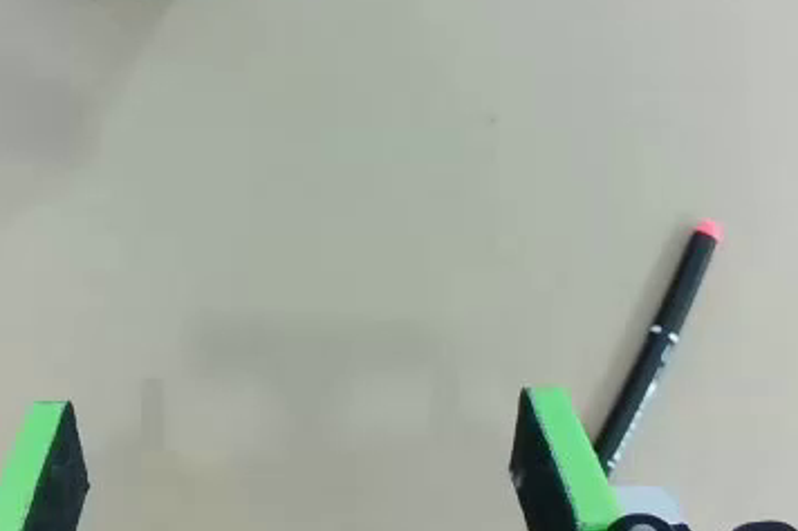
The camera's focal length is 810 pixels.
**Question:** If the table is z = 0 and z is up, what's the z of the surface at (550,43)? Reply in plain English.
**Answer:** It's 0 millimetres up.

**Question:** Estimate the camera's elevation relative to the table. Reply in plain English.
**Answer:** The camera is at 265 millimetres.

